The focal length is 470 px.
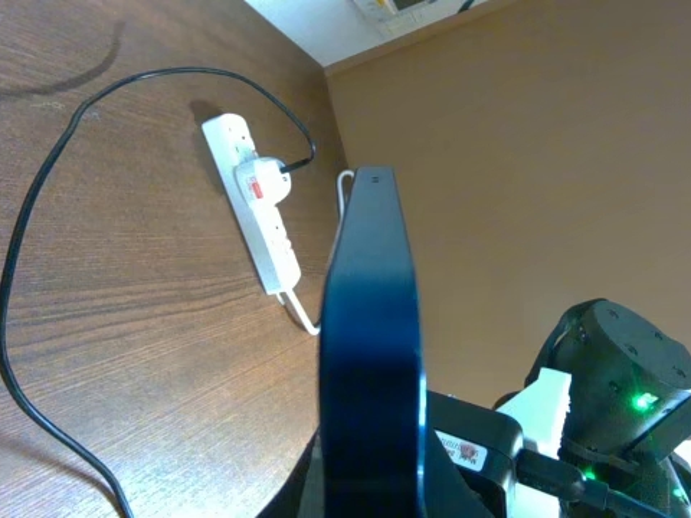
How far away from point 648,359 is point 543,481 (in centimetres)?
9.6

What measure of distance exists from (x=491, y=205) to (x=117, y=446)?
726 mm

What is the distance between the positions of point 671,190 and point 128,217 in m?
0.823

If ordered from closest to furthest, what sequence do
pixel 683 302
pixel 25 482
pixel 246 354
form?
pixel 25 482
pixel 246 354
pixel 683 302

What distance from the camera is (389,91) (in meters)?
0.922

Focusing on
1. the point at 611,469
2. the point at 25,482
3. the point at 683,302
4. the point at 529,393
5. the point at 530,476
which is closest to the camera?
the point at 530,476

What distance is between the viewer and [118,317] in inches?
13.89

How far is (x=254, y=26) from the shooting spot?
69.5 centimetres

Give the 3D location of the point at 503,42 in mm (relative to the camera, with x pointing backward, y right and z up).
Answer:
(-839, 291, 399)

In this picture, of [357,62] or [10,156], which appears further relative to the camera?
[357,62]

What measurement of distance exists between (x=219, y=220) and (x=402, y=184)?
500mm

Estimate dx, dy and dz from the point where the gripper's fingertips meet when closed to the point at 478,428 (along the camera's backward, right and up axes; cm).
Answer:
(-5.6, 3.8, -2.2)

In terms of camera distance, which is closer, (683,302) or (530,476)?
(530,476)

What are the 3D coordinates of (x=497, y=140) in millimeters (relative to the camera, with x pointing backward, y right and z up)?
(-853, 284, 221)

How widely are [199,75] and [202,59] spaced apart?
2.7 centimetres

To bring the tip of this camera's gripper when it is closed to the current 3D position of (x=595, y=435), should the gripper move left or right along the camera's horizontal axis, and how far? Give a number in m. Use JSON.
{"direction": "right", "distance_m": 0.112}

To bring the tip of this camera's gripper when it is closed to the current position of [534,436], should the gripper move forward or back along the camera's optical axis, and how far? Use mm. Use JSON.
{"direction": "forward", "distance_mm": 60}

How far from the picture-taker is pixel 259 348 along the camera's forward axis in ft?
1.671

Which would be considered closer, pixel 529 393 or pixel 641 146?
pixel 529 393

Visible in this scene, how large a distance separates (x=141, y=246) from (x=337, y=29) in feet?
1.996

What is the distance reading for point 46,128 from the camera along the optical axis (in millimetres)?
337

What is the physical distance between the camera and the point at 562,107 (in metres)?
0.808

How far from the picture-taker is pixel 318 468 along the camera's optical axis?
0.207 ft

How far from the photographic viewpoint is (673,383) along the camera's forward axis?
0.193 m

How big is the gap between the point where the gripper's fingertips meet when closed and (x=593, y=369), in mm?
158

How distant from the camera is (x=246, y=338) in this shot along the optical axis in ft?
1.614

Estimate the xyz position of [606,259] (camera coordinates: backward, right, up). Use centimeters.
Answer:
(-80.1, 46.7, -0.1)
